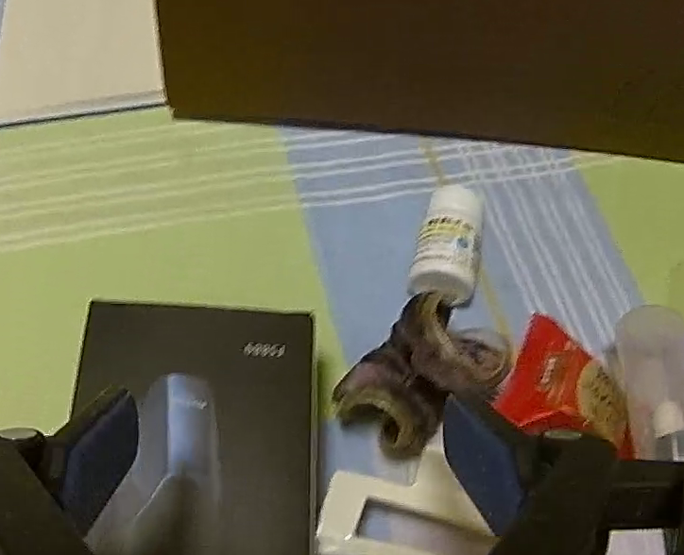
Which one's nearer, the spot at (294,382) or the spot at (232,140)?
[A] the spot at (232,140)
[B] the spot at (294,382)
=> [B]
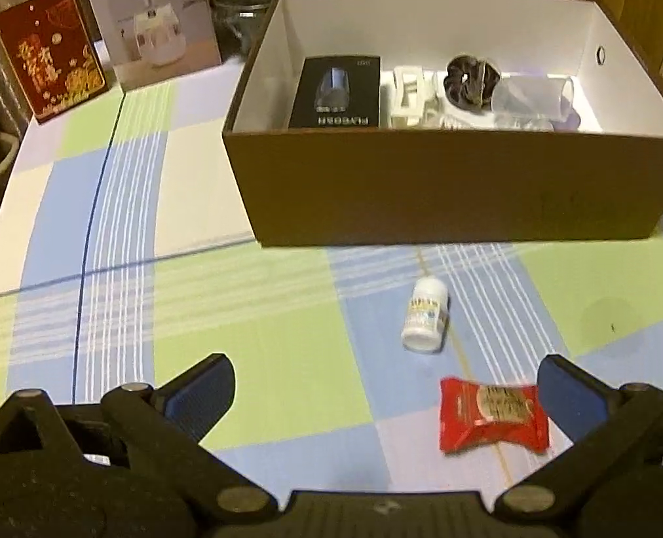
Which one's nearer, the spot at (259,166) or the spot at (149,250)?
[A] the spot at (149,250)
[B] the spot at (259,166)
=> [B]
